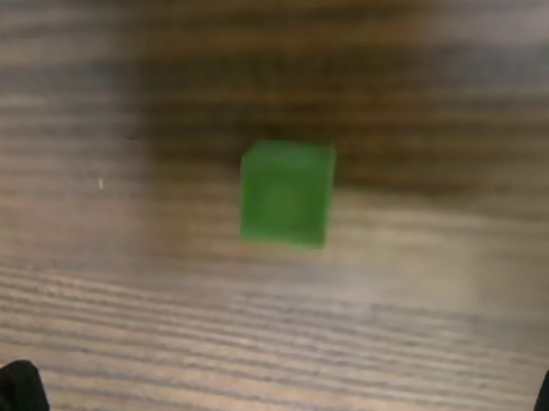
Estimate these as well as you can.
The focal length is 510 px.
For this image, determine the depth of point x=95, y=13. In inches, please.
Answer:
6.5 in
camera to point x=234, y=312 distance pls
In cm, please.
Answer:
18.9 cm
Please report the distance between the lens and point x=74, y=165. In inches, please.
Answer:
7.1 in
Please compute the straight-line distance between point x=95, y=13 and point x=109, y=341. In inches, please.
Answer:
4.7 in
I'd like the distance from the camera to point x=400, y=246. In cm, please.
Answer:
17.3 cm
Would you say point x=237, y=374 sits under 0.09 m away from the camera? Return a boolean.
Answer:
false
